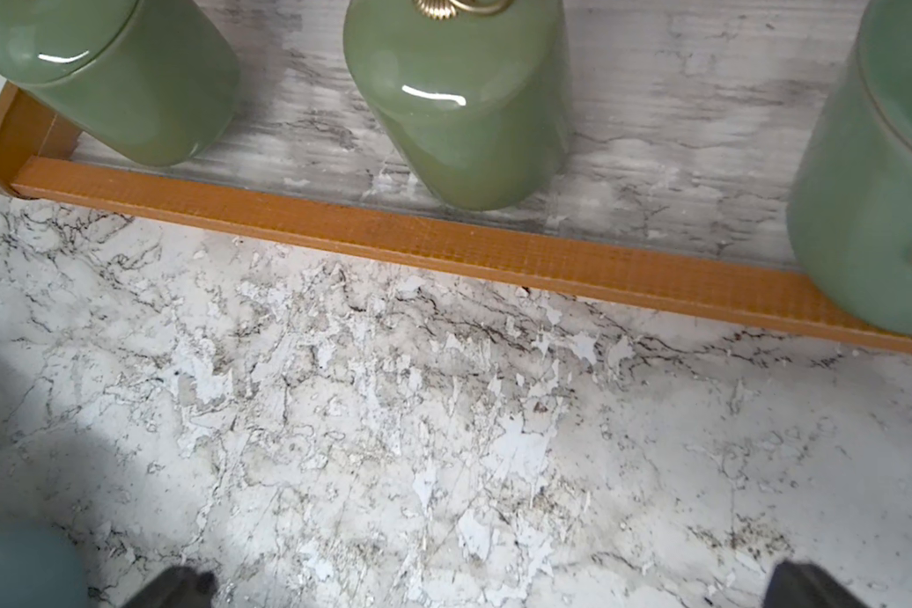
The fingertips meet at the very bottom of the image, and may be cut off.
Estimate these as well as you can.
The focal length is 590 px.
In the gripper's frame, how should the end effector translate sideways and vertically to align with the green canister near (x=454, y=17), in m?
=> Move 0.007 meters left and 0.071 meters up.
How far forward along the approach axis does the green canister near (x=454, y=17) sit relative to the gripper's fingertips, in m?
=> Something like 0.129 meters.
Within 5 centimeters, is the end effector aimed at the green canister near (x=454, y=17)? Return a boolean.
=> False
